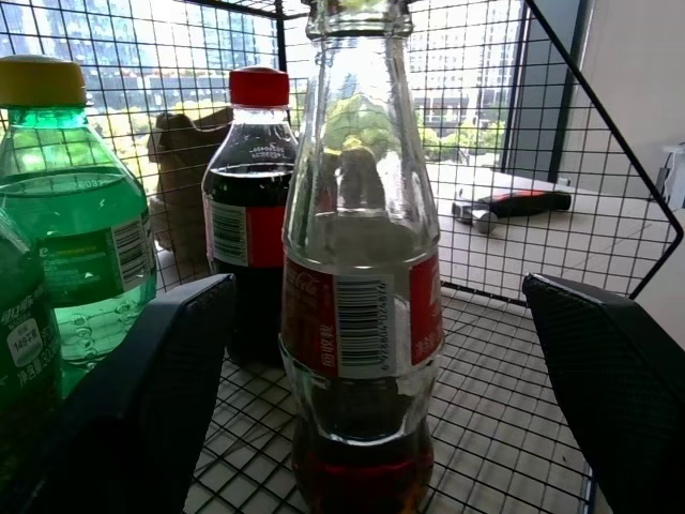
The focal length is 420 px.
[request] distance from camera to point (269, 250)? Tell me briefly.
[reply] Along the camera's viewing axis, point (269, 250) is 20.8 centimetres out.
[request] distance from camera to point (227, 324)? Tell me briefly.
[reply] Along the camera's viewing axis, point (227, 324) is 9.1 centimetres out.
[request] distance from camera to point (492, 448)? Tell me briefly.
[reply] Along the camera's viewing axis, point (492, 448) is 19.0 centimetres out.
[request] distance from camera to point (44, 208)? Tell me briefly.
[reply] Along the camera's viewing axis, point (44, 208) is 15.2 centimetres out.
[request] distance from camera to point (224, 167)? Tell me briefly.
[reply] Along the camera's viewing axis, point (224, 167) is 20.9 centimetres out.
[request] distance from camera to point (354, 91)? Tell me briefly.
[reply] Along the camera's viewing axis, point (354, 91) is 12.0 centimetres out.
